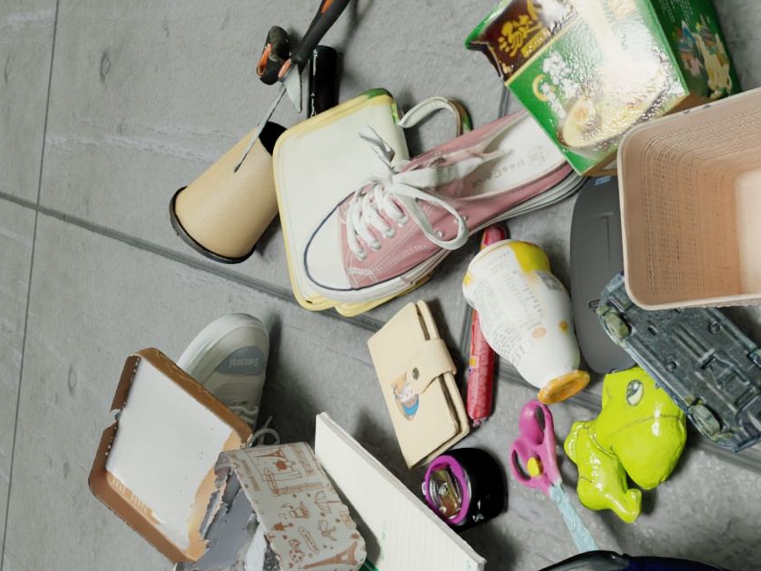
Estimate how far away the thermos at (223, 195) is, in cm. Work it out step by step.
Edge pixels: (171, 223), (285, 129)
Actual span across the line of sight ≈ 14.2 cm
Span in pixels = √((285 − 171)² + (223 − 129)²) = 148 px
Focal length ≈ 820 px
Distance = focal length × actual span ÷ span in pixels = 820 × 14.2 ÷ 148 = 78.7 cm
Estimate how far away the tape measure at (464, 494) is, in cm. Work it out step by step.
Edge pixels: (421, 488), (507, 488)
Actual span across the line of sight ≈ 6.2 cm
Span in pixels = 507 − 421 = 86 px
Distance = focal length × actual span ÷ span in pixels = 820 × 6.2 ÷ 86 = 59.1 cm
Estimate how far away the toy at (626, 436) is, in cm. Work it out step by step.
Edge pixels: (662, 388), (584, 506)
Actual span across the line of sight ≈ 8.6 cm
Span in pixels = √((662 − 584)² + (506 − 388)²) = 141 px
Distance = focal length × actual span ÷ span in pixels = 820 × 8.6 ÷ 141 = 50.0 cm
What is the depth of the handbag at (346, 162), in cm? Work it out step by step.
Edge pixels: (373, 88), (373, 308)
Actual span across the line of sight ≈ 17.8 cm
Span in pixels = 308 − 88 = 220 px
Distance = focal length × actual span ÷ span in pixels = 820 × 17.8 ÷ 220 = 66.3 cm
